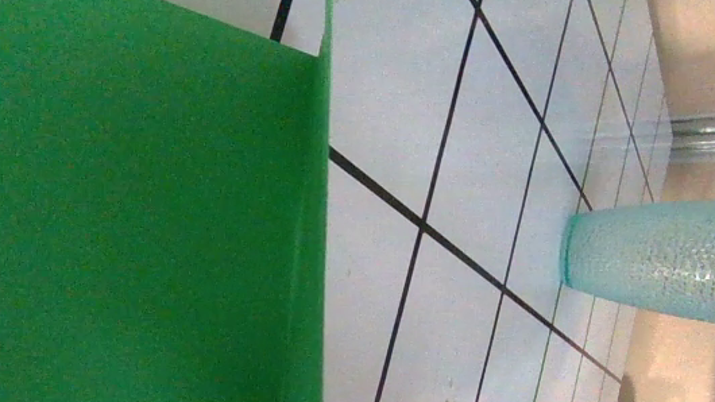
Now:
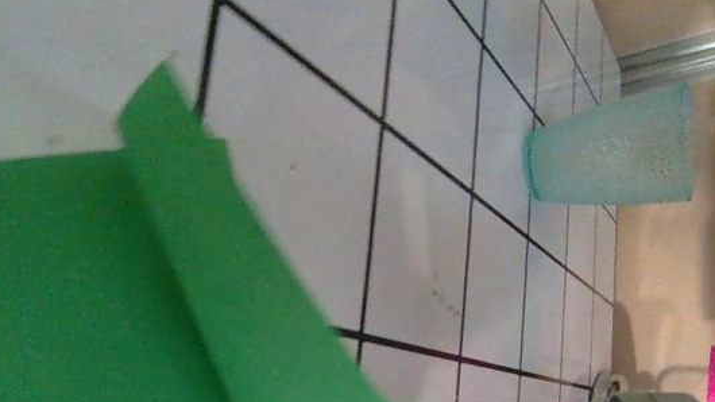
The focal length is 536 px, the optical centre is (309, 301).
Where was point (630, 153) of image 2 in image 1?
[681, 267]
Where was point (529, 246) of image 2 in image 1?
[551, 335]
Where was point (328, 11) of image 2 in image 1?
[382, 103]
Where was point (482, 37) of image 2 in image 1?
[543, 116]
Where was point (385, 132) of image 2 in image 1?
[422, 236]
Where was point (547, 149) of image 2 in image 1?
[589, 239]
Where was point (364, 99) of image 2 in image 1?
[408, 201]
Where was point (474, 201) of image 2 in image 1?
[503, 298]
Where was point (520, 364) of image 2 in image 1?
out of view
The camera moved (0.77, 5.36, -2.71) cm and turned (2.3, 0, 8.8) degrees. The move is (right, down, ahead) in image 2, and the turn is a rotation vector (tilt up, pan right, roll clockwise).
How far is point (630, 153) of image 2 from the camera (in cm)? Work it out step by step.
In image 1: (681, 267)
Lens distortion: small
Without the rotation = (681, 267) rotated by (-2.3, 0, -8.8) degrees = (672, 232)
Parallax in y = 232 − 153 = 79 px
Pixels from centre = 232 − 301 = -69 px
Depth = (focal length × move down − pixels from centre × move ahead) / parallax = (536 × 5.36 − (-69) × (-2.71)) / 79 = (2872.96 − 186.99) / 79 = 2685.97 / 79 = 34.0 cm
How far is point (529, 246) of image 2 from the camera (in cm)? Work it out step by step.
In image 1: (551, 335)
Lens distortion: small
Without the rotation = (551, 335) rotated by (-2.3, 0, -8.8) degrees = (555, 319)
Parallax in y = 319 − 246 = 73 px
Pixels from centre = 319 − 301 = 18 px
Depth = (focal length × move down − pixels from centre × move ahead) / parallax = (536 × 5.36 − 18 × (-2.71)) / 73 = (2872.96 − (-48.78)) / 73 = 2921.74 / 73 = 40.0 cm
